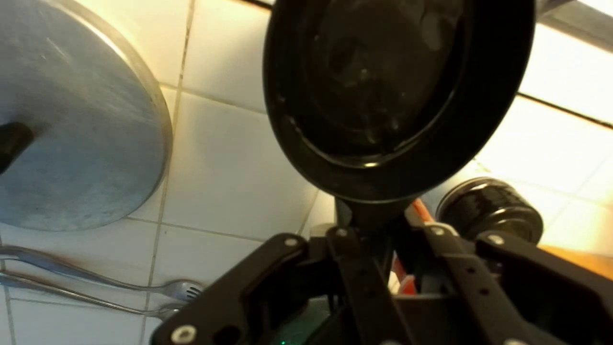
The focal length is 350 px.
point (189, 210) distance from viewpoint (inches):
10.8
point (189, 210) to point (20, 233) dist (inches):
5.0
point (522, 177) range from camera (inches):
11.5
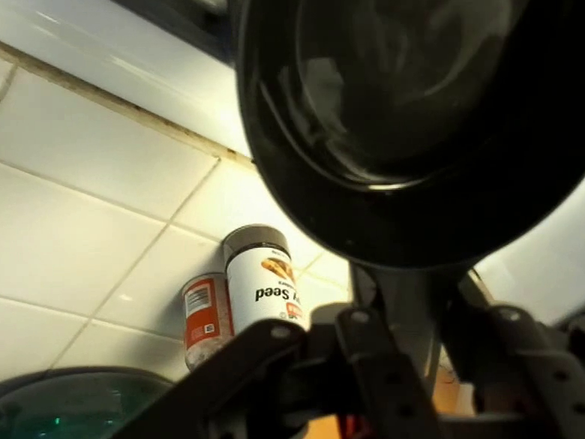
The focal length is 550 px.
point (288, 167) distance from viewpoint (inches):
5.6
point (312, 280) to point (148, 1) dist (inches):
9.4
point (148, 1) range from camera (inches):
10.0
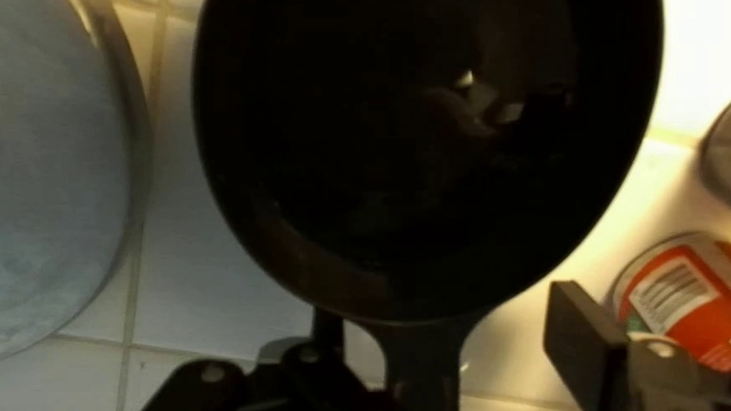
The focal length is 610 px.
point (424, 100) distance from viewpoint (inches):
6.3
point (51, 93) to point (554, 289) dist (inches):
5.1
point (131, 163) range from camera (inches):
5.6
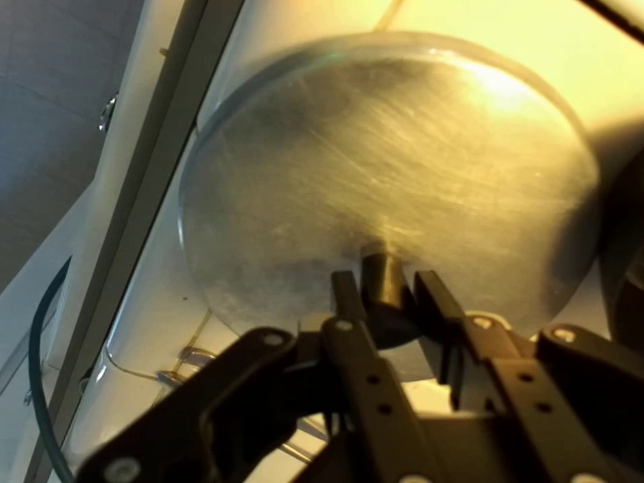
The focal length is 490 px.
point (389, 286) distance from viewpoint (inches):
6.3
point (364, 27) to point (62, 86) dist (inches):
49.4
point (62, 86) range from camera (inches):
46.6
